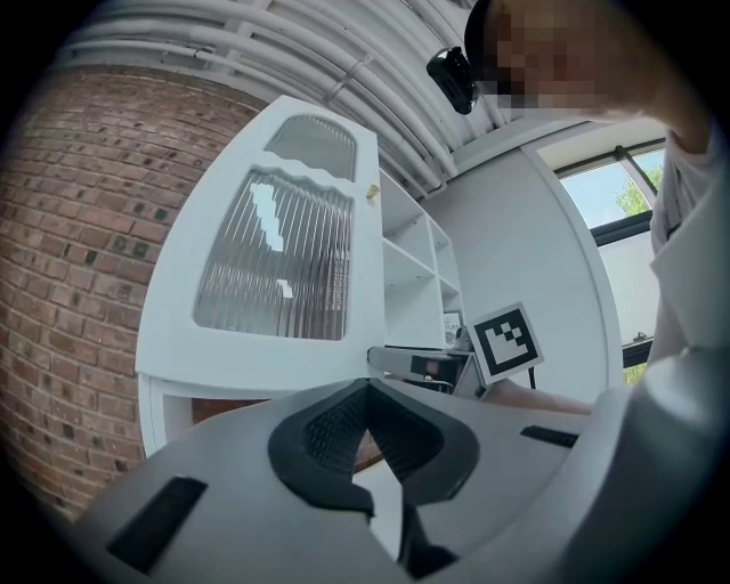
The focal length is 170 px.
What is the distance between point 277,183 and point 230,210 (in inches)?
3.94

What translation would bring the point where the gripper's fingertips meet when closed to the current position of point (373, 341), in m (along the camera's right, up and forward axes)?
(0.005, -0.021, 0.143)

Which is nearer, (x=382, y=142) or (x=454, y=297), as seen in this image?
(x=454, y=297)

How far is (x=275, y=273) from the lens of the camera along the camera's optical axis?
0.209 metres

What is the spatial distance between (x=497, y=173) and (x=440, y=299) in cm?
128.1

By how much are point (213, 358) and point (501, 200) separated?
1.601 meters

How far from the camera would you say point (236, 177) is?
184 millimetres

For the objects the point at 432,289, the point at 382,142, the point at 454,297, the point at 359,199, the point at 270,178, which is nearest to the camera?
the point at 270,178

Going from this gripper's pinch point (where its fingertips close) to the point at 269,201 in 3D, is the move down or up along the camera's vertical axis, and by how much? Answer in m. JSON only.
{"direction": "up", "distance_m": 0.191}

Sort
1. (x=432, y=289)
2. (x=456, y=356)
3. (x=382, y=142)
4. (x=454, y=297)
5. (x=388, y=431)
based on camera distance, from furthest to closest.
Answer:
(x=382, y=142) > (x=454, y=297) > (x=432, y=289) > (x=456, y=356) > (x=388, y=431)

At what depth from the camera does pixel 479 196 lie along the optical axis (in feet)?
3.599

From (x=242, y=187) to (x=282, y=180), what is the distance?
0.241ft

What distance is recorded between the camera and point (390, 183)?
580mm

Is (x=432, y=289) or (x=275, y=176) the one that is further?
(x=432, y=289)

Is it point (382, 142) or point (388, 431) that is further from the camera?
point (382, 142)

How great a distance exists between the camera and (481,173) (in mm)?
1094

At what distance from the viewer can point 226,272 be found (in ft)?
0.559

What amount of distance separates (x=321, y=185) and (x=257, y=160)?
0.115m

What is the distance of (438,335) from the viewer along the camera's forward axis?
22.80 inches

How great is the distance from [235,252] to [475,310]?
1214 millimetres

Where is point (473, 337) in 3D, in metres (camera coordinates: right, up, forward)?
(0.105, -0.043, 0.147)

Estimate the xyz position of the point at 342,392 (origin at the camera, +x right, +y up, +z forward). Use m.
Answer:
(-0.012, -0.055, 0.085)

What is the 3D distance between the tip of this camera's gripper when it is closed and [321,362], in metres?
0.102

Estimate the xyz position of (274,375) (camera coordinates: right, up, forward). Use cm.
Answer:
(-9.6, -8.8, 15.9)

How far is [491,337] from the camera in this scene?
0.460ft

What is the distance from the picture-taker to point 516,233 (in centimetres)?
88.1

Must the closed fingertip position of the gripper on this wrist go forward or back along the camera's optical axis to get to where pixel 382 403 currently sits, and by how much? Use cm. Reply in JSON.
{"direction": "back", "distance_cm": 2.6}
